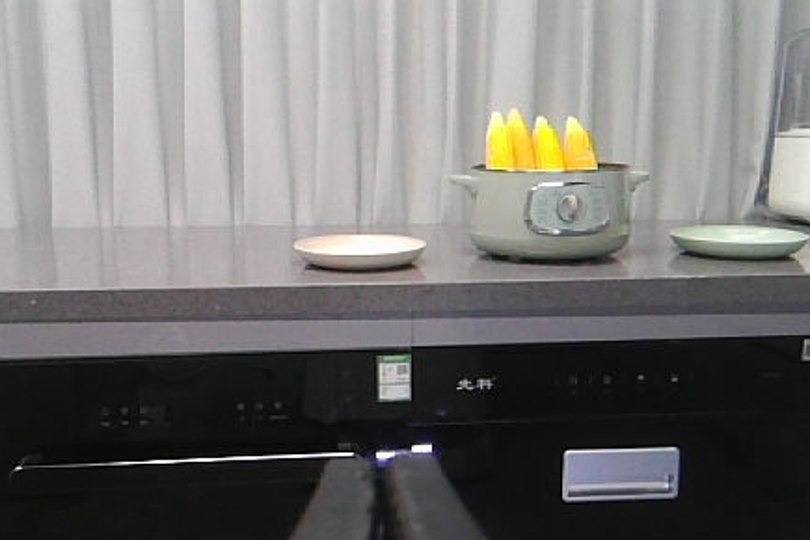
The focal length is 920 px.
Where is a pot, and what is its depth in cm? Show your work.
Pixel: (535, 213)
Opposite edges: (549, 173), (550, 258)
Apparent size = √((550 − 549)² + (258 − 173)²) = 85 px
Real size ≈ 12.1 cm
Distance = focal length × real size ÷ apparent size = 920 × 12.1 ÷ 85 = 131.0 cm
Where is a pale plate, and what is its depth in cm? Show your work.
Pixel: (328, 250)
Opposite edges: (295, 251), (421, 251)
Apparent size = 421 − 295 = 126 px
Real size ≈ 18.0 cm
Distance = focal length × real size ÷ apparent size = 920 × 18.0 ÷ 126 = 131.4 cm
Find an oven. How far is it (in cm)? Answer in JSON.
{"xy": [639, 477], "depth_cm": 129.3}
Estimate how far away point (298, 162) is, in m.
1.821
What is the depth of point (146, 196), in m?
1.792
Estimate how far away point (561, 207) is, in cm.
128.4
